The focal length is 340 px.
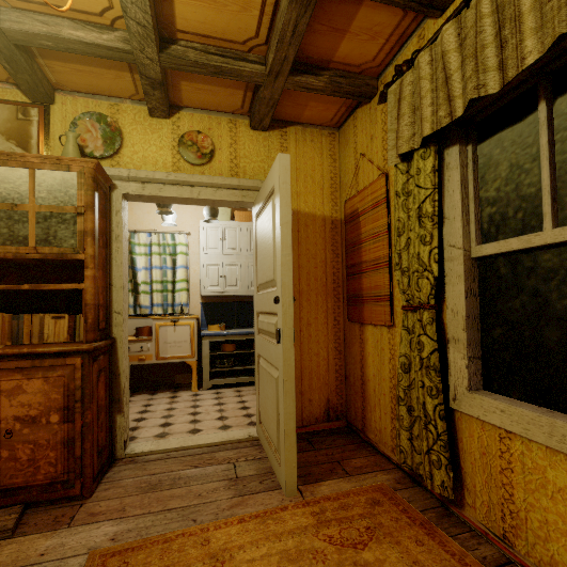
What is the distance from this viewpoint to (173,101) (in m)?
3.01

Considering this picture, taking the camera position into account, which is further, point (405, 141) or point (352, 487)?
point (352, 487)

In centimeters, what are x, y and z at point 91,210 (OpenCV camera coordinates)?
(-130, -49, 243)

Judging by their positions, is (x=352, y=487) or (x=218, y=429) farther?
(x=218, y=429)

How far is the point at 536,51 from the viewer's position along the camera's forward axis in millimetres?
1214

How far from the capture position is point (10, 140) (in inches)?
108

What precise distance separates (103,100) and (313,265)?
87.4 inches

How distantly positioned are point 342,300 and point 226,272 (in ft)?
7.82

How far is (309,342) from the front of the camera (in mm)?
3197

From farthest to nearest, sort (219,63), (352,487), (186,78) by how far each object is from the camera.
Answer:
(186,78) → (219,63) → (352,487)

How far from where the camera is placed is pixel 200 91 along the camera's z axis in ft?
9.37

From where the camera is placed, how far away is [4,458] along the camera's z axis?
2098 mm

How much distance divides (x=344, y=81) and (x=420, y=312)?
183cm

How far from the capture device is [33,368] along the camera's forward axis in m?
2.16

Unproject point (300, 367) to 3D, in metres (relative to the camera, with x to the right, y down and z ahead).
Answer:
(0.17, 0.79, 3.16)

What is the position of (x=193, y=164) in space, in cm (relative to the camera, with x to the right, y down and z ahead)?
(-77, -103, 307)

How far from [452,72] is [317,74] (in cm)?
119

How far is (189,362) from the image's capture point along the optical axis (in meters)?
4.84

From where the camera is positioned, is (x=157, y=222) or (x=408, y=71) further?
(x=157, y=222)

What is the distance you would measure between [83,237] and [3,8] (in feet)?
4.35

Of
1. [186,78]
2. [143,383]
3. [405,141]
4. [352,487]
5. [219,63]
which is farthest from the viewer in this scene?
[143,383]

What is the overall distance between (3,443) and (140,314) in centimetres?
334

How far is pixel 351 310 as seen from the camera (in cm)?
305
